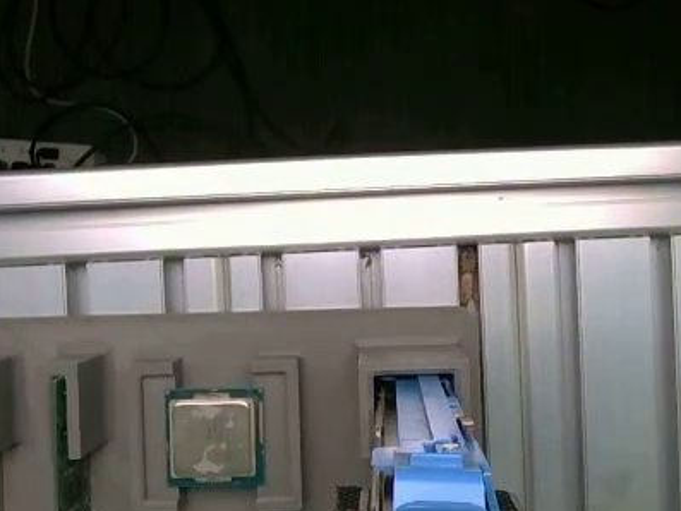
A grasp on the processor at pixel (211, 438) requires a jaw opening of about 3.6cm.
The processor at pixel (211, 438) and the disk at pixel (439, 492) differ in depth, and the closer of them is the disk.
